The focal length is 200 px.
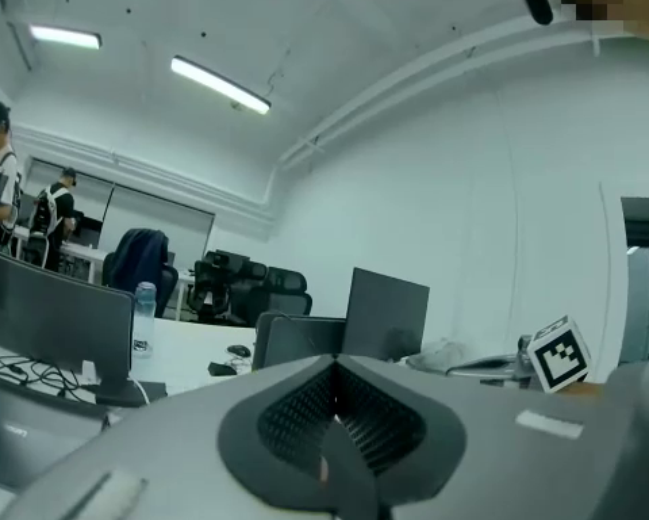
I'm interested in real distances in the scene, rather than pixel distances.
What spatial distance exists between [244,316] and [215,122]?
299.8 centimetres

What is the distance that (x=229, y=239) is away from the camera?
325.4 centimetres

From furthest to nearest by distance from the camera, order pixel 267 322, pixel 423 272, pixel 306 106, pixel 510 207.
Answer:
pixel 306 106 → pixel 423 272 → pixel 510 207 → pixel 267 322

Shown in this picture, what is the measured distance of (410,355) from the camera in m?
0.913

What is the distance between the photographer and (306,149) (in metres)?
2.689

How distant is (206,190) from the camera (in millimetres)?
2628

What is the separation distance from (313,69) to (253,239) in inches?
106.30

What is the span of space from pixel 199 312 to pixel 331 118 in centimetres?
276.9

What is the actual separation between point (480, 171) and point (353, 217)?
3.870 feet

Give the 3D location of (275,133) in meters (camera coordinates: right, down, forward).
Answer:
(-0.793, -2.000, 2.867)

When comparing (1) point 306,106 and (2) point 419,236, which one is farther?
(1) point 306,106

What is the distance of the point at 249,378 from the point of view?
0.083 meters

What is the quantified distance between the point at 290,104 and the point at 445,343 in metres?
3.076

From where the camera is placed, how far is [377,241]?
1.671 meters

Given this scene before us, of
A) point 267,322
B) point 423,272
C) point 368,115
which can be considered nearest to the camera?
point 267,322

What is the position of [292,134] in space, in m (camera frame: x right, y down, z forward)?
(-0.508, -1.957, 2.863)

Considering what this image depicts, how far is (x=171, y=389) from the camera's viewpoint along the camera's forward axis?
1.471 ft

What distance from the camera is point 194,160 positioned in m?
2.527

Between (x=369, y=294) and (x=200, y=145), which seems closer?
(x=369, y=294)

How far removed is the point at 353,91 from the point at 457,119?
144.8 centimetres

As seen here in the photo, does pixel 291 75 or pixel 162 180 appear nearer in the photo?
pixel 291 75

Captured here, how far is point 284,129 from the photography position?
2.767 m

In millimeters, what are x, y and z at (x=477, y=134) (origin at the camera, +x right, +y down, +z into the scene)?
(1106, -903, 1108)
